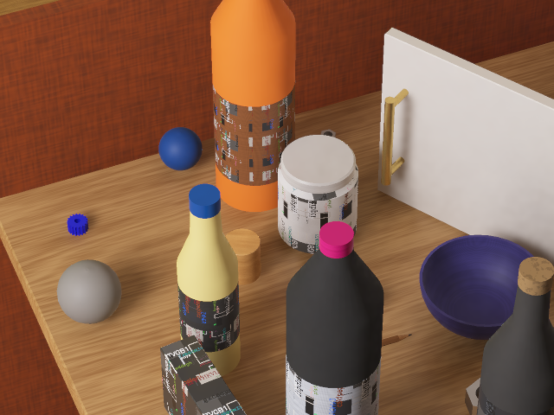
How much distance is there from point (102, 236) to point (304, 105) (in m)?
0.411

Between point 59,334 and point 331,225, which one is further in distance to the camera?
point 59,334

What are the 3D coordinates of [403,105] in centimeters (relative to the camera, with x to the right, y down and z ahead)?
(13.4, -10.7, 209.5)

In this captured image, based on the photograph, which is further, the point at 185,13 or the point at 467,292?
the point at 185,13

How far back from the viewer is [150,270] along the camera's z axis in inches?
83.56

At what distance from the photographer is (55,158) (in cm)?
235.9

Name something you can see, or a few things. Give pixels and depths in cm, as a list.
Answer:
- ball (89, 291): 202.1 cm

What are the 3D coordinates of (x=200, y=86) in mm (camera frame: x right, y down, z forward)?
(-92, -144, 2374)

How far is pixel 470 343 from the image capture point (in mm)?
2047

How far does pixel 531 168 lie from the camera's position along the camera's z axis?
2032 millimetres

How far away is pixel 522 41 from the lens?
100.23 inches

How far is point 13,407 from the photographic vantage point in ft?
8.618

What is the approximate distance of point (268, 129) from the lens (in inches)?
82.75

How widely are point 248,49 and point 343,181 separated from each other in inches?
6.86

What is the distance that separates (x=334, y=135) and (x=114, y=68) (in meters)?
0.269

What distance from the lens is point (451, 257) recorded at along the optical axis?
2087mm

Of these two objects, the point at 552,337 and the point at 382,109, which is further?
the point at 382,109

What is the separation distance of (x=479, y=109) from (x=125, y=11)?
1.495 feet
